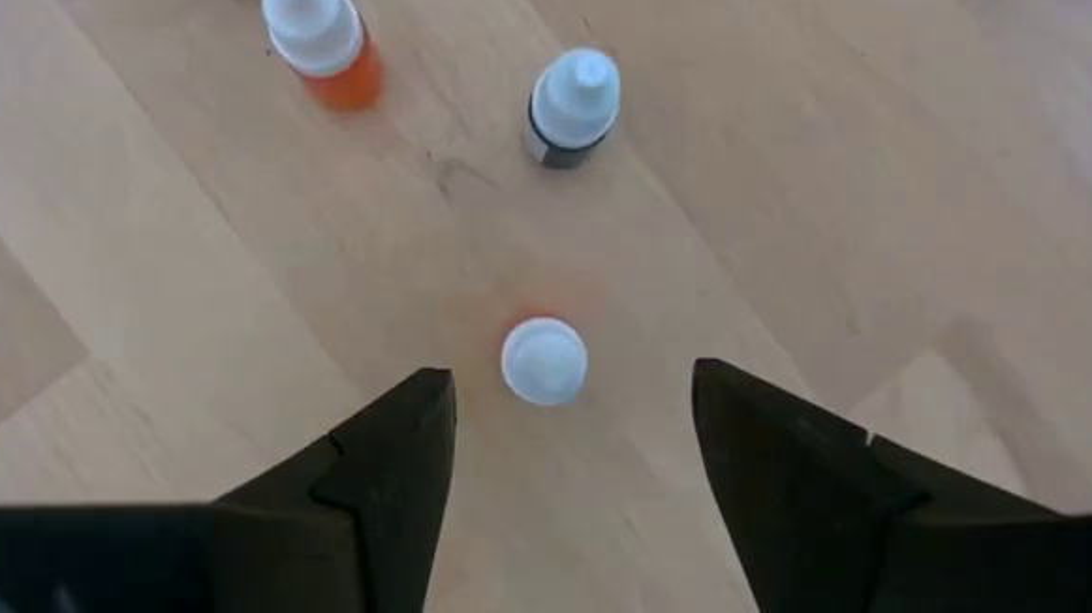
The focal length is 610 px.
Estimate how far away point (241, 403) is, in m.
0.147
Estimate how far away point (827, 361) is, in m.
0.153
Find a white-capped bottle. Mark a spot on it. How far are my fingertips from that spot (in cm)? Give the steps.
Where the fingertips would meet: at (576, 381), depth ~ 10.9 cm
White-capped bottle: at (544, 360), depth ~ 10.8 cm
Ahead = object depth - fingertip depth = 10.8 - 10.9 = -0.1 cm
Right of the fingertips ~ -0.6 cm
Down from the fingertips ~ -0.4 cm
Total distance = sqrt(ahead**2 + right**2 + down**2) = sqrt((-0.1)**2 + (-0.6)**2 + (-0.4)**2) = 0.7 cm
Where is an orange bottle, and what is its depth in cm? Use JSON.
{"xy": [322, 34], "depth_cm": 11.2}
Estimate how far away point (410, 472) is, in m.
0.074
